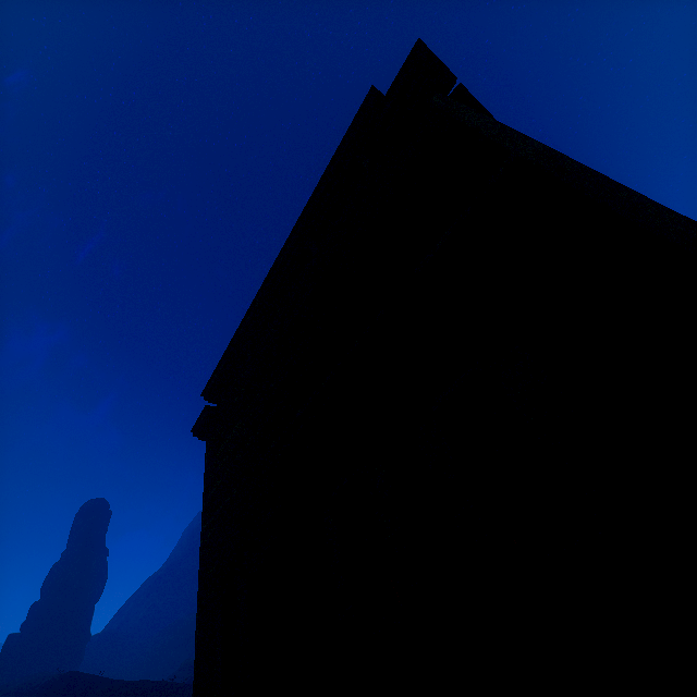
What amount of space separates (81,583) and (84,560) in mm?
3610

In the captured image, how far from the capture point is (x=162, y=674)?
5919 centimetres

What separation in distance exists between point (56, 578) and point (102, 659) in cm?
2041

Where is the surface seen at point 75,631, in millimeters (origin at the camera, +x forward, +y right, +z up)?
(54938, -43006, -44551)

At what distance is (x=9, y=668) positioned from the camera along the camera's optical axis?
50594mm

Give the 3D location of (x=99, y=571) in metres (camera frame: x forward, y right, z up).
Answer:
(63.22, -45.14, -40.40)

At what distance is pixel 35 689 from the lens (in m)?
37.7

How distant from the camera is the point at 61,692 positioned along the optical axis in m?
34.1

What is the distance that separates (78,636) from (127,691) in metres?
35.0

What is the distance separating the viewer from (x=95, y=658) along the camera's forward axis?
6488 centimetres

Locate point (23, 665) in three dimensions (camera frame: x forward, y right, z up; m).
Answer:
(50.19, -46.82, -45.72)

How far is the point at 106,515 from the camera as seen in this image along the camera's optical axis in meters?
69.5

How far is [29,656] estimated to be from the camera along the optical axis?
168ft

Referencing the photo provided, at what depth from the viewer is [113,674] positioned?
61.6 metres

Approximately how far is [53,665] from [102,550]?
16.6 metres

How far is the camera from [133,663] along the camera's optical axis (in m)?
63.8
